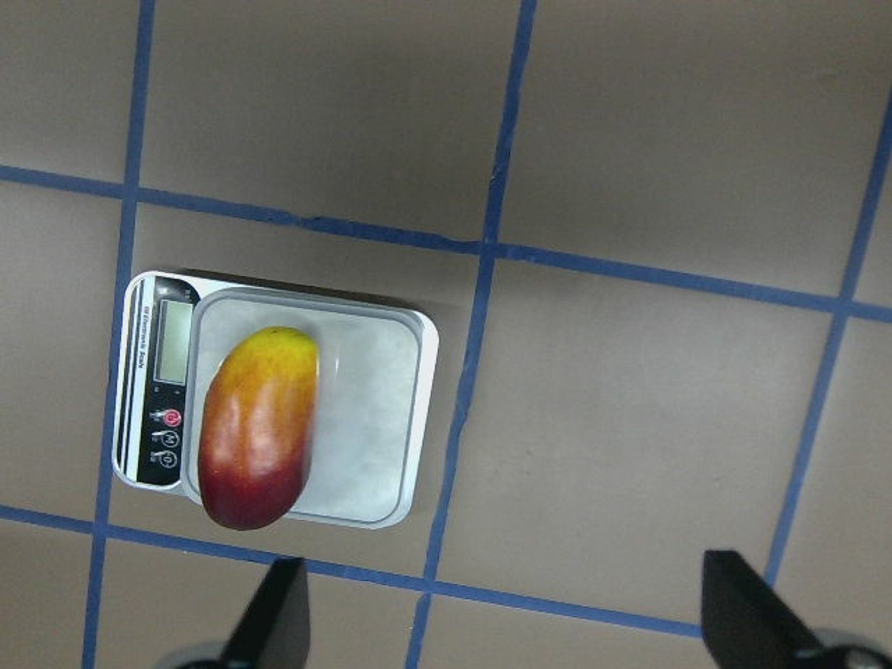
(1) Does the end effector have to travel left to line up with the mango seen at (261, 393)?
Options: Yes | No
Solution: Yes
(2) Determine the axial distance between the fingertips and the mango seen at (261, 393).
Options: 20.3 cm | 28.4 cm
Solution: 20.3 cm
(3) Please tell me how far I should go up or down in the gripper's own frame to center on the mango seen at (261, 393).
Solution: 0.3 cm up.
